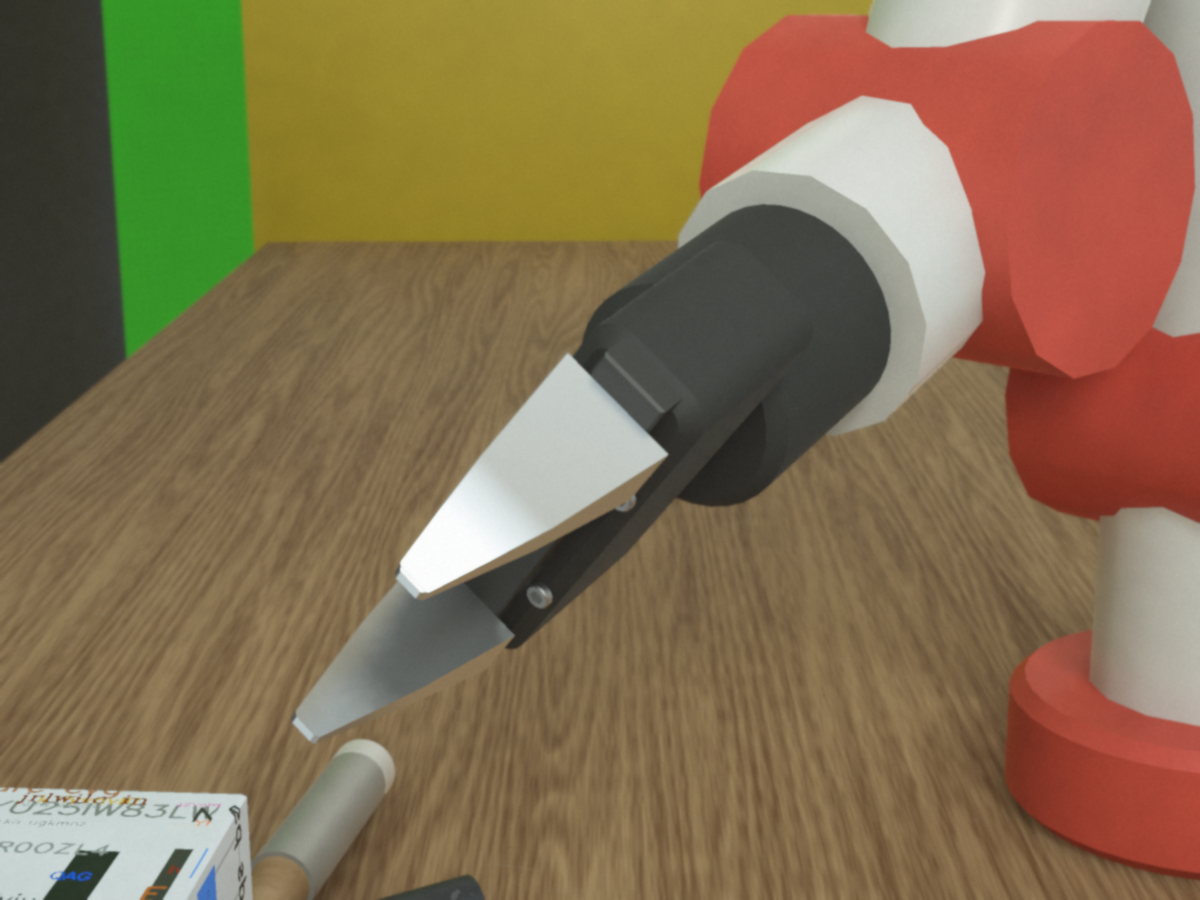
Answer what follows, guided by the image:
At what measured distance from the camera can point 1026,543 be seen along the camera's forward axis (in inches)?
29.40

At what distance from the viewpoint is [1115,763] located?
47.2 centimetres

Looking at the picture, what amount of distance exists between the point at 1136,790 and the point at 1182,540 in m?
0.064

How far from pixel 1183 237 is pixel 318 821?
25.4 cm

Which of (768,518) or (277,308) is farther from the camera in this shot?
(277,308)

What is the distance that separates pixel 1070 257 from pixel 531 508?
0.167 metres

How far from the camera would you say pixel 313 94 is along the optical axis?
5.027 feet

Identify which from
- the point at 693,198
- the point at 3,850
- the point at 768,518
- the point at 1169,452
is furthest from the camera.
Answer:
the point at 693,198

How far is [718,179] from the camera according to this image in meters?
0.432

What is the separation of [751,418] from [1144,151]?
0.130m

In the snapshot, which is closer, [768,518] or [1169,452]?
[1169,452]

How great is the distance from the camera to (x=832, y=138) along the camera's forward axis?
386 millimetres

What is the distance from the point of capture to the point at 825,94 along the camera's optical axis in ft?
1.361

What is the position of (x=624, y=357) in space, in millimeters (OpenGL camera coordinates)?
(4, 15, -293)

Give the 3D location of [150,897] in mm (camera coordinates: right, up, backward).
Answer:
(-73, -73, -302)

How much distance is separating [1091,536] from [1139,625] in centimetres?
27.7

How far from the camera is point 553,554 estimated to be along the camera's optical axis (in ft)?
1.079

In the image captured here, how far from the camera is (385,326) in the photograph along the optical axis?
1.197m

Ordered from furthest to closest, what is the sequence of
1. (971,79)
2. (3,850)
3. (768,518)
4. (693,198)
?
1. (693,198)
2. (768,518)
3. (971,79)
4. (3,850)

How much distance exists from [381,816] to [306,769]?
40 millimetres

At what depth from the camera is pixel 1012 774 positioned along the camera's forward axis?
511 mm

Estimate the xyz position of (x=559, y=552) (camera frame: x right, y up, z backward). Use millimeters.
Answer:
(-7, -18, -329)

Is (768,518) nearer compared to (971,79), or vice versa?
(971,79)
